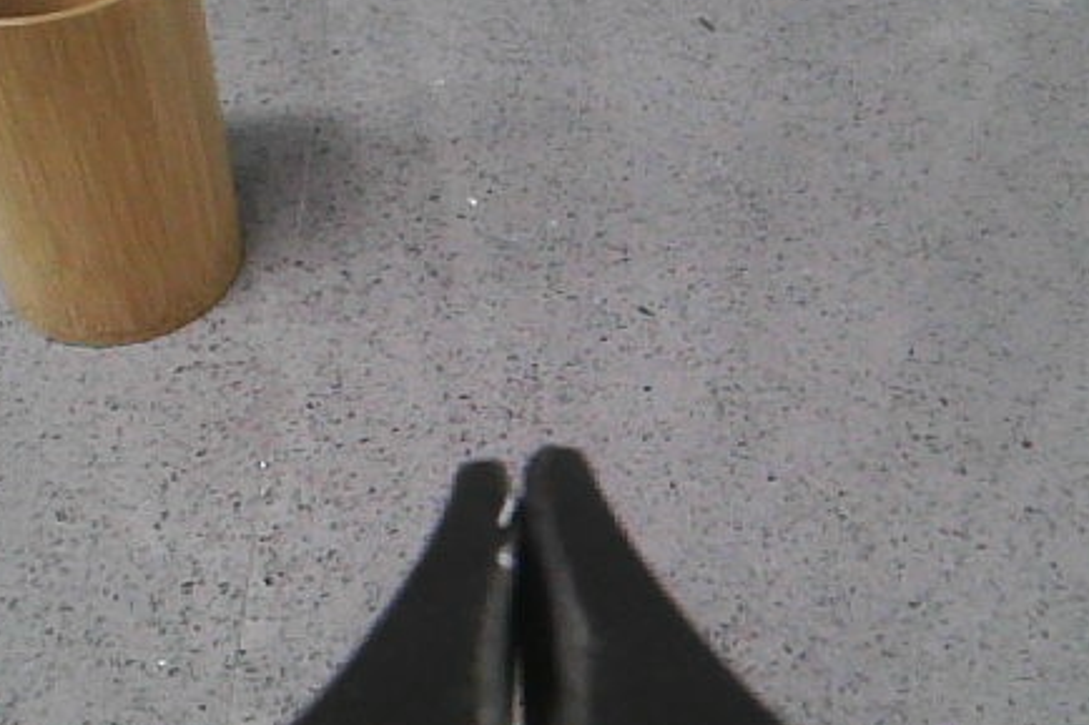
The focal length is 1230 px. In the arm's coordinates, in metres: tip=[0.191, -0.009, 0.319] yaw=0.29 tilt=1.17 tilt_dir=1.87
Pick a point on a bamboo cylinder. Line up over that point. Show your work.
Bamboo cylinder: at (71, 104)
Where the gripper would land: below the picture
Gap right in the picture ≈ -0.126 m
Gap up in the picture ≈ 0.197 m
Picture right, in the arm's axes = (cos(yaw), sin(yaw)) = (cos(0.29), sin(0.29)) = (0.958, 0.286)
Picture up, in the arm's axes = (-sin(yaw), cos(yaw)) = (-0.286, 0.958)
Move = gap right × picture right + gap up × picture up = -0.126 × (0.958, 0.286) + 0.197 × (-0.286, 0.958) = (-0.177, 0.153) m
Goal = tip + move = (0.191, -0.009) + (-0.177, 0.153) = (0.014, 0.144) m
Distance to move = √((-0.177)² + 0.153²) = 0.234 m
Lined up before moving (within 0.02 m)? 0.234 ≥ 0.02, so no
